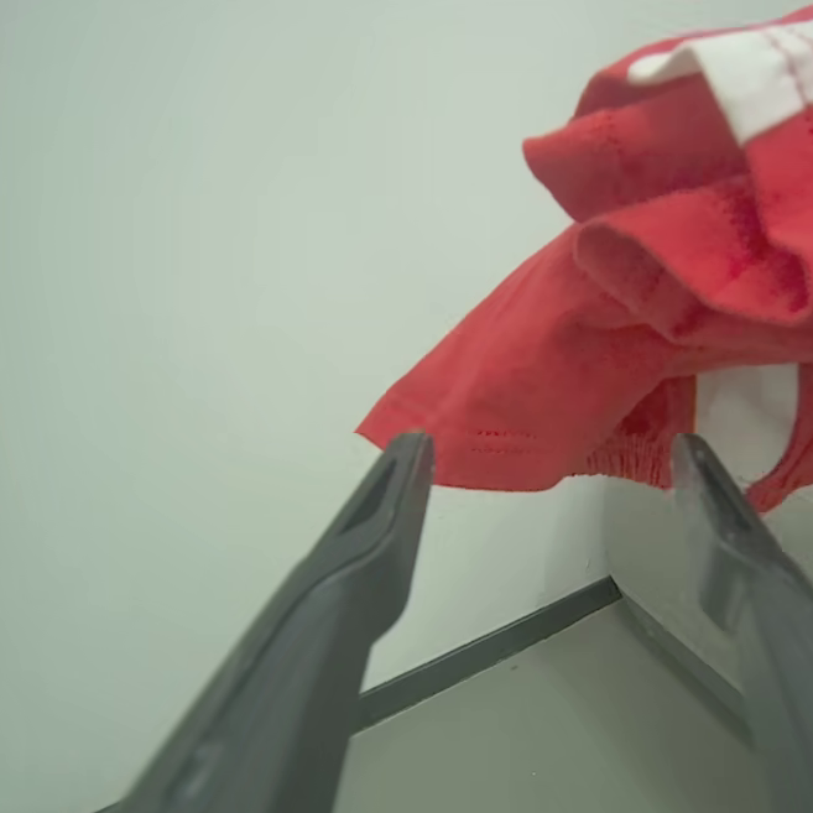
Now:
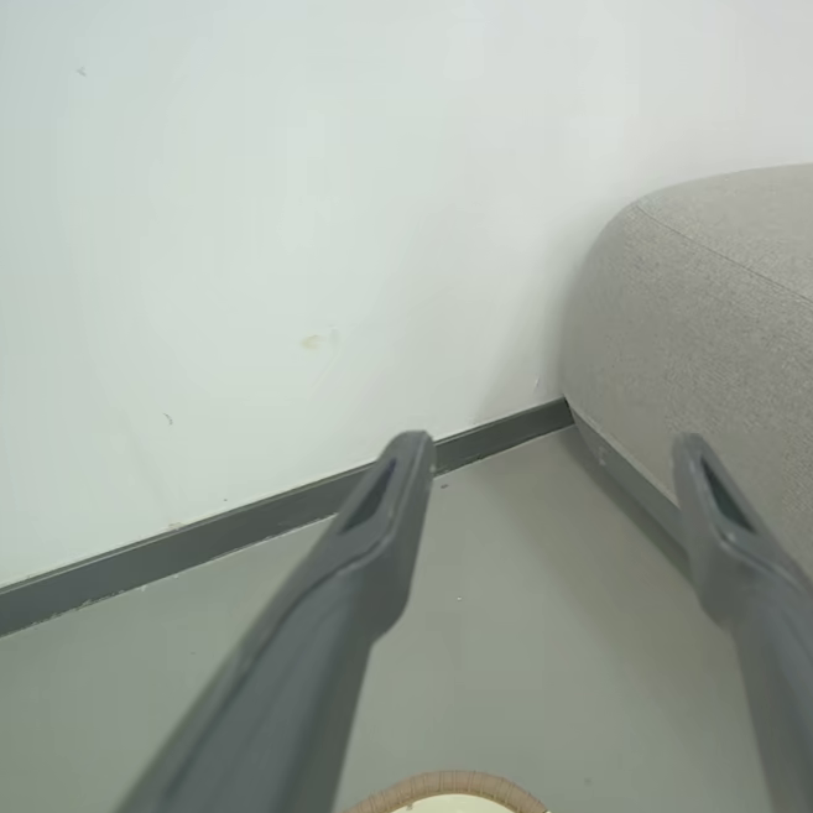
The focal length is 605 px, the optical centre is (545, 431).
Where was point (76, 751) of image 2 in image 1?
out of view
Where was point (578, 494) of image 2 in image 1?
[634, 661]
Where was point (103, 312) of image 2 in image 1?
[257, 546]
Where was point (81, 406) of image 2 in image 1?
[236, 617]
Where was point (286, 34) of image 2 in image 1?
[386, 347]
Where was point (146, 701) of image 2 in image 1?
out of view
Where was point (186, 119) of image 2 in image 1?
[320, 411]
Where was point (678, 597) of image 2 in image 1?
[732, 755]
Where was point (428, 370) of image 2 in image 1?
[495, 562]
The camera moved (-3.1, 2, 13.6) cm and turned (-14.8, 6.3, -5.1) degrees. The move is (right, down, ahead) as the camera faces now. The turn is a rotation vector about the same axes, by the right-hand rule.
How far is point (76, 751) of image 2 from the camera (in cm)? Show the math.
Same point in image 1: out of view, so can't triangulate
Depth ≈ 44.5 cm
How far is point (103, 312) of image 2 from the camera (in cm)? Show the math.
Same point in image 1: (257, 546)
Lens distortion: too large to triangulate
Depth ≈ 42.1 cm
